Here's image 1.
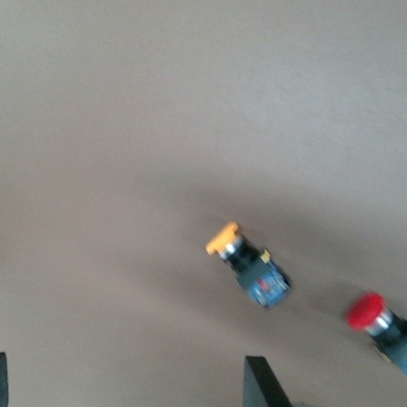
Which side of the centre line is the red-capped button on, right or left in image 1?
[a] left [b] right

b

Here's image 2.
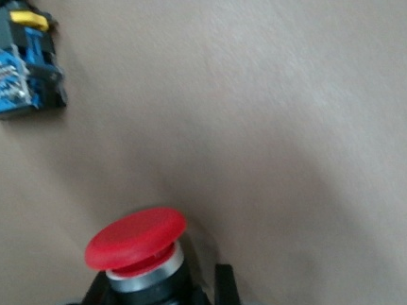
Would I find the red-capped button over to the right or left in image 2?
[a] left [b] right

a

